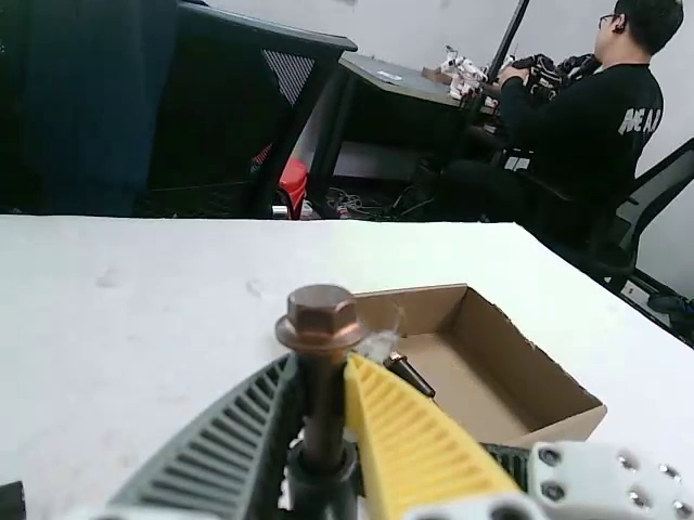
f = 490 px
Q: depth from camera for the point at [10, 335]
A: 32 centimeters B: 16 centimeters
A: A
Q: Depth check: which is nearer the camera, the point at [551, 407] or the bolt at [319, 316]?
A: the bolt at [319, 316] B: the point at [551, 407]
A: A
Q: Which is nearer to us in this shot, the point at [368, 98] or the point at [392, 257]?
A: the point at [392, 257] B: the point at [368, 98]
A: A
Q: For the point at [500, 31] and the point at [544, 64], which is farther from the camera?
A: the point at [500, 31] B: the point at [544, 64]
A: A
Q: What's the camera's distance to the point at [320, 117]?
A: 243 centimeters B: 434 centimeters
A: A
